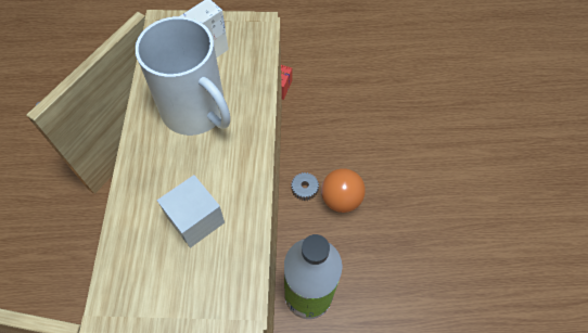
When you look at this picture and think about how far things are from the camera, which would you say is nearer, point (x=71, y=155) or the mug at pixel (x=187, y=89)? The mug at pixel (x=187, y=89)
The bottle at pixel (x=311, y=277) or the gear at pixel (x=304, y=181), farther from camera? The gear
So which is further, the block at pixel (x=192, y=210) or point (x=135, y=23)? Point (x=135, y=23)
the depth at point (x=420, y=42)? 94.1 cm
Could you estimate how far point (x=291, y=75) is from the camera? 87.2 cm
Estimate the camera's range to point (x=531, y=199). 79.2 cm
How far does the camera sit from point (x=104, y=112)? 70.4 cm
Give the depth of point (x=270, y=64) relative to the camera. 63.9 cm
